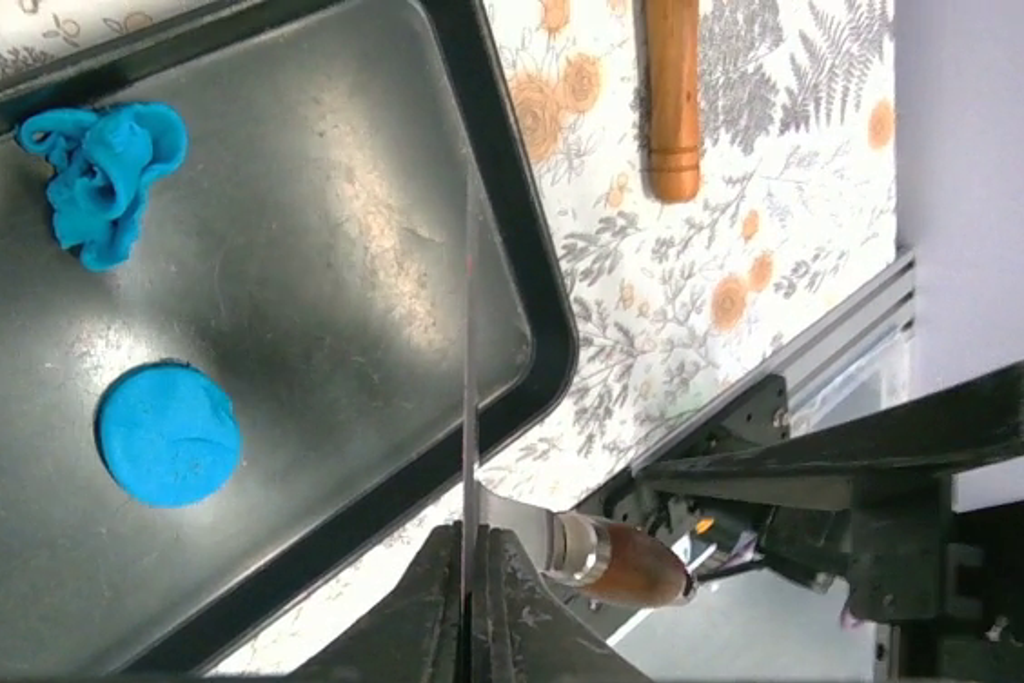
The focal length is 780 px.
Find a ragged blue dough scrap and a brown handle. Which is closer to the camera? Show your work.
Ragged blue dough scrap: pixel (115, 149), depth ≈ 27.5 cm
Brown handle: pixel (665, 68), depth ≈ 44.2 cm
Depths: 27.5 < 44.2
Closer: ragged blue dough scrap
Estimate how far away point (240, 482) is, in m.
0.367
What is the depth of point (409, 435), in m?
0.418
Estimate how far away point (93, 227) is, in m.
0.293
